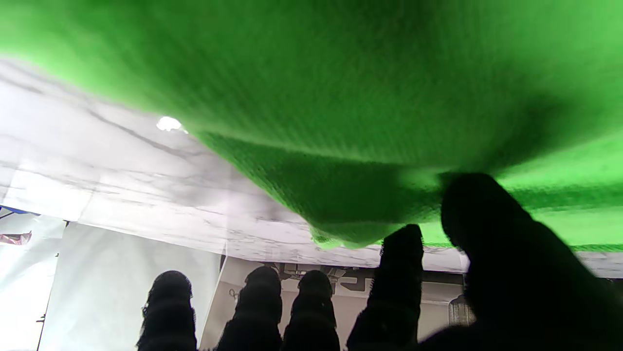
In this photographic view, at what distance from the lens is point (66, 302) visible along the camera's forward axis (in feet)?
6.84

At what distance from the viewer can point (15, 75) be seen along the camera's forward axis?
0.06m

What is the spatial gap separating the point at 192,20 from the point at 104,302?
2643 mm

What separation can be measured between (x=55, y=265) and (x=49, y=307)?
41.1 cm

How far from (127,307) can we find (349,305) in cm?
214.6

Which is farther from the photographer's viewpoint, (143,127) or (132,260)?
(132,260)

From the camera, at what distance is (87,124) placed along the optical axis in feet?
0.27

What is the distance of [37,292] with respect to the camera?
2.29m

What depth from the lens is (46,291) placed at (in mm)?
2349

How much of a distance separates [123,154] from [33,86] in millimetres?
38

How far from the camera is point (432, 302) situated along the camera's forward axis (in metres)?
0.46

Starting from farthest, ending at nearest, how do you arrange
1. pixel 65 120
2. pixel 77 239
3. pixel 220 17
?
pixel 77 239, pixel 65 120, pixel 220 17

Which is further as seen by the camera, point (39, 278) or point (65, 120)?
point (39, 278)

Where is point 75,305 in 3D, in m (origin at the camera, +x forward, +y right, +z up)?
(2.051, -1.789, -0.987)

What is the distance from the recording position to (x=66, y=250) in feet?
7.40

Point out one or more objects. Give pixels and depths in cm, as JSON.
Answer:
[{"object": "towel", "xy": [340, 97], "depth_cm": 5.9}]

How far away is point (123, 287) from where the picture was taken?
2012 mm

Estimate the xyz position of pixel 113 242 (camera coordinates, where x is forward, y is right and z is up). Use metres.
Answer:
(2.174, -1.567, -0.515)
